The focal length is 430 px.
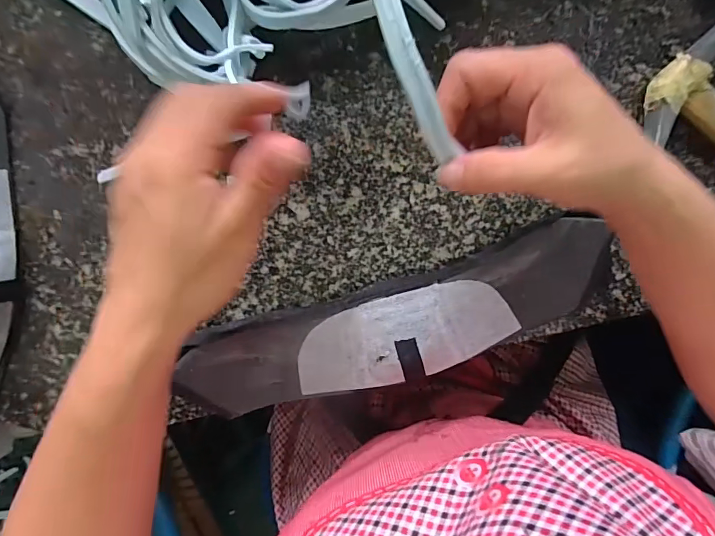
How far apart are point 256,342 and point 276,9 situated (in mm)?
212

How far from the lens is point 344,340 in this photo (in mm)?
298

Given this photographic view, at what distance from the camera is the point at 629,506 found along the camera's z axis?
18.9cm

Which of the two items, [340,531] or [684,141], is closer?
[340,531]

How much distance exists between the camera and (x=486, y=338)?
304 millimetres

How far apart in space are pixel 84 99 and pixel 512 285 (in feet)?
1.06

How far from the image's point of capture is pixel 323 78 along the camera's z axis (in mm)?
297

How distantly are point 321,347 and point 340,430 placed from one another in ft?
0.44

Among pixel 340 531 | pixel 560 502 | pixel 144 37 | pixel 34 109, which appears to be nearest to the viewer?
pixel 560 502

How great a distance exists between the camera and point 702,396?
0.26 metres

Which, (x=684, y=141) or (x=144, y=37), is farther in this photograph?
(x=684, y=141)

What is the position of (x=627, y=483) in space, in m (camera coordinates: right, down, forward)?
(0.127, 0.101, 0.204)

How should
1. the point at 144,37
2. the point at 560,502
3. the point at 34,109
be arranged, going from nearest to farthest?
the point at 560,502 < the point at 144,37 < the point at 34,109

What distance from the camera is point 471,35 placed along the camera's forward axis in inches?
11.69

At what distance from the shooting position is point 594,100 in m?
0.18

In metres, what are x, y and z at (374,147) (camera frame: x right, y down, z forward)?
(0.012, -0.084, 0.302)

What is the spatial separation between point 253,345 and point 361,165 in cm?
14.5

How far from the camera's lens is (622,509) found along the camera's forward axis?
0.19m

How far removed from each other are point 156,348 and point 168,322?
0.01 meters

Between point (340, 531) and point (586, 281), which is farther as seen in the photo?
point (586, 281)

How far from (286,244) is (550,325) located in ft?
0.65

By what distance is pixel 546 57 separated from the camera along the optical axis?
0.597ft

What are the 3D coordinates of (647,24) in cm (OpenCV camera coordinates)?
(20.0, -16.8, 29.8)
